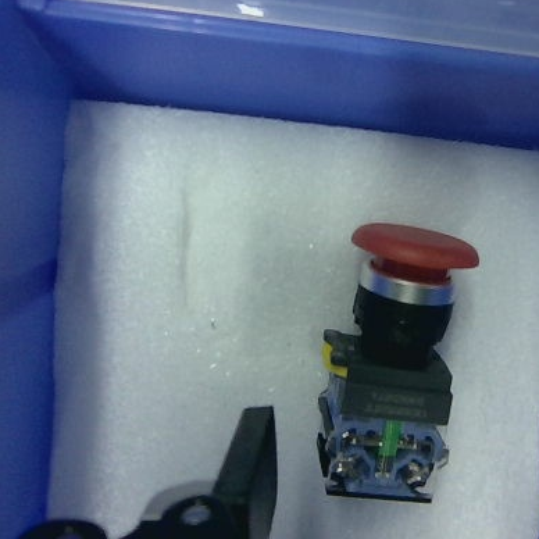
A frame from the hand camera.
Operator: Is the red button at (395,345) less than 2 cm away from the gripper tips or not? (Y/N)
Robot: N
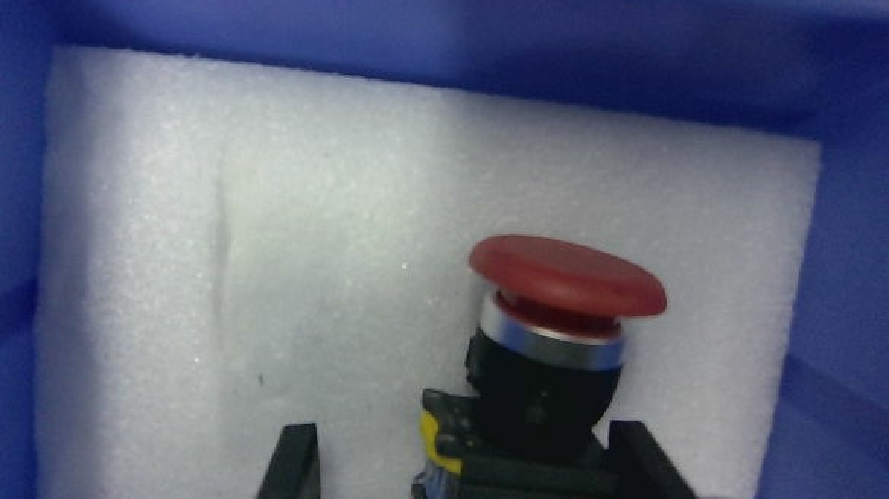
Operator: Is the white foam at (219,294) less than 10 cm away from the gripper tips or not? (Y/N)
Robot: Y
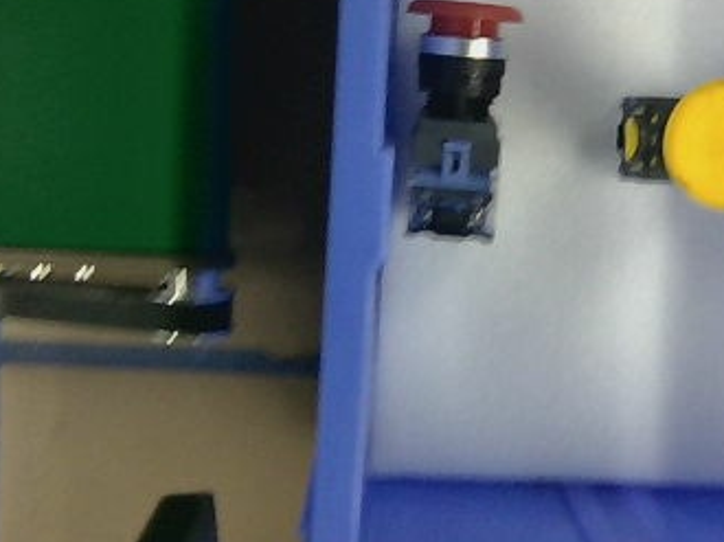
Operator: Is the red-capped button at (461,108) less than 40 cm away from the gripper tips or not? (Y/N)
Robot: Y
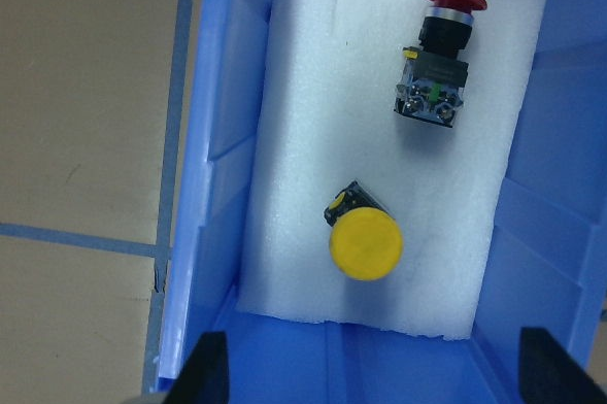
Operator: Is the yellow button at (365,245) less than 5 cm away from the gripper tips or not? (Y/N)
Robot: N
